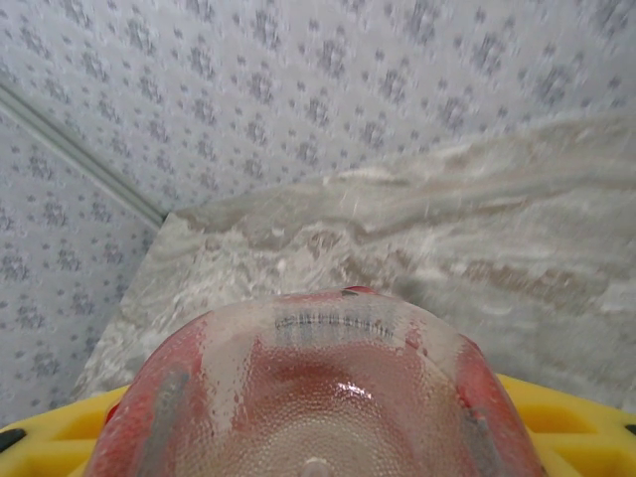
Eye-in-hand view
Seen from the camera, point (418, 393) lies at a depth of 6.6 centimeters.
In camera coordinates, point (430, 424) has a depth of 6.4 centimeters.
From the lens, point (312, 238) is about 55.4 centimeters away.
